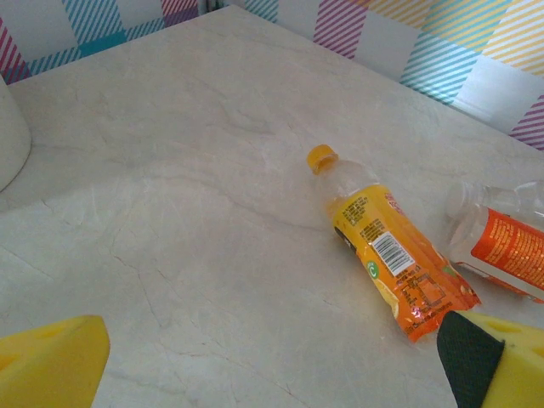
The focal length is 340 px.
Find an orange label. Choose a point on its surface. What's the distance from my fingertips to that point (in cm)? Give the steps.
Where the fingertips would meet: at (273, 331), depth ~ 9.3 cm
Orange label: at (511, 246), depth ~ 27.2 cm
Ahead = object depth - fingertip depth = 27.2 - 9.3 = 17.9 cm
Right of the fingertips ~ 19.9 cm
Down from the fingertips ~ -0.1 cm
Straight-line distance = sqrt(ahead**2 + right**2 + down**2) = sqrt(17.9**2 + 19.9**2 + (-0.1)**2) = 26.8 cm
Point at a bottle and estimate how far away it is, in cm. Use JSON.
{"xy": [414, 278], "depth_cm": 25.0}
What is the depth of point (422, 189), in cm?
38.5
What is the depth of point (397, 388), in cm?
25.4
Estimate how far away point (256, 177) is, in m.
0.380
